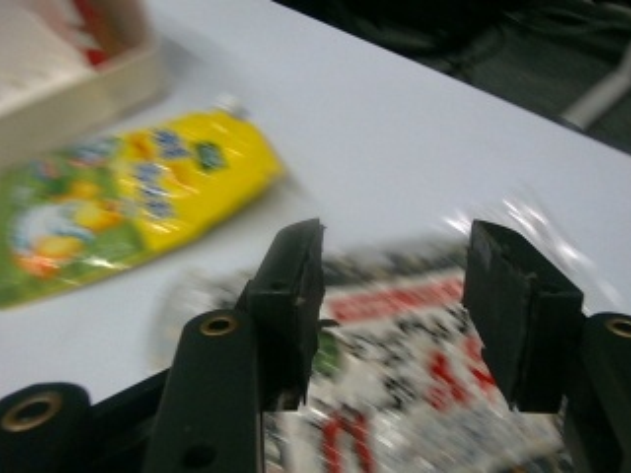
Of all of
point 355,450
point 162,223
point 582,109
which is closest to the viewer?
point 355,450

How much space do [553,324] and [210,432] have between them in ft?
0.186

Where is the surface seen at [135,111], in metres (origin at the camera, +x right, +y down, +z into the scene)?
(-0.166, -0.116, 0.410)

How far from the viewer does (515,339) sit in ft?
0.245

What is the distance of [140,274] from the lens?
0.290 metres

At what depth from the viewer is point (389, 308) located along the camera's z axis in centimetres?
21.7

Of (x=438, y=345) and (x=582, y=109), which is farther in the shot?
(x=582, y=109)

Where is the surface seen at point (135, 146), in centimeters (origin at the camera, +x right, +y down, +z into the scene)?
(-14.0, -7.0, 34.6)

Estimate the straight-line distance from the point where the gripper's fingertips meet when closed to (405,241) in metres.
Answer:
0.178

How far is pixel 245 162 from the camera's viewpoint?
1.085 feet

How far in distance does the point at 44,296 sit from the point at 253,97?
0.239m

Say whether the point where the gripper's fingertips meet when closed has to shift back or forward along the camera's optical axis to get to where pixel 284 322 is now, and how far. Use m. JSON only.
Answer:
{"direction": "back", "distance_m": 0.035}

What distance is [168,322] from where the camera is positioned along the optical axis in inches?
10.47

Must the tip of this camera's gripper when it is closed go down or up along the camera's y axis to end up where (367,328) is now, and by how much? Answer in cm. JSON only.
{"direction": "down", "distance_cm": 3.7}

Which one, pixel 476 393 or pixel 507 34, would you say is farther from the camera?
pixel 507 34

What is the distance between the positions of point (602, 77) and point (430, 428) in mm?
1672

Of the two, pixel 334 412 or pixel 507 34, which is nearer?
pixel 334 412

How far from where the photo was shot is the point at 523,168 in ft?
1.029

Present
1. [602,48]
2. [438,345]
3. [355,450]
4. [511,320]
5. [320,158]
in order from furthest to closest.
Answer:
[602,48], [320,158], [438,345], [355,450], [511,320]

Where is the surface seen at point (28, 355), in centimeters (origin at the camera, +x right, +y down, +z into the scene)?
(-16.7, 7.0, 26.3)

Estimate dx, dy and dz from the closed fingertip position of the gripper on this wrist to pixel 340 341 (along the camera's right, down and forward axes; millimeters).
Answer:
(-6, 42, 92)

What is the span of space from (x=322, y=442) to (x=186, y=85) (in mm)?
370

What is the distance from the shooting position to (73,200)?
310mm

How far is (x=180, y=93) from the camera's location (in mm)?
425

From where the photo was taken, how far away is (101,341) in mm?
263

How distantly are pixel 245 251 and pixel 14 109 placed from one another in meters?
0.212

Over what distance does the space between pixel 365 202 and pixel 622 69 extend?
152.7 centimetres
